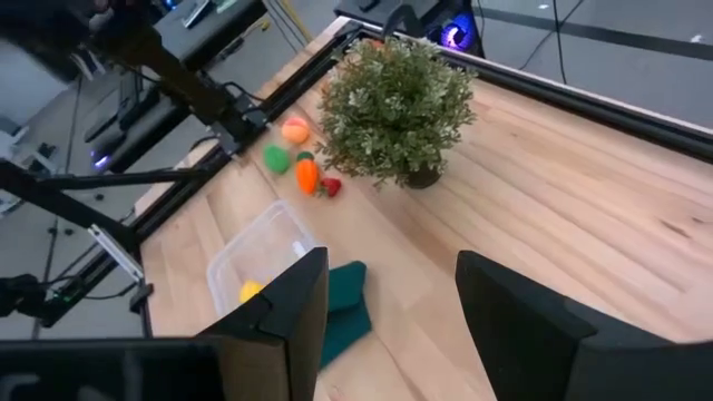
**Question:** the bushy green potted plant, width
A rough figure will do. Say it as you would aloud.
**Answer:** Seven inches

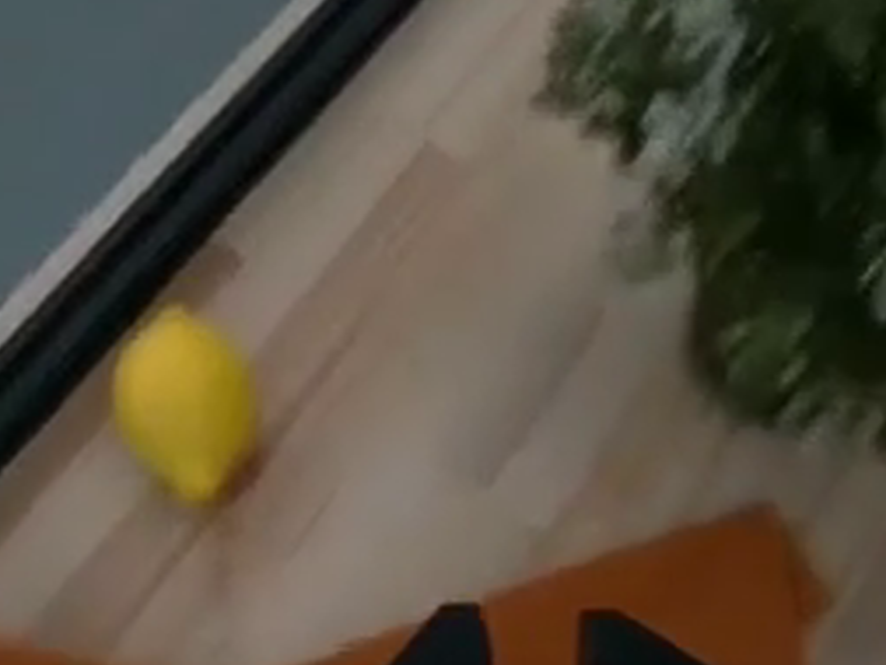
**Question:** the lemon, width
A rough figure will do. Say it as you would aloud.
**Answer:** Two inches

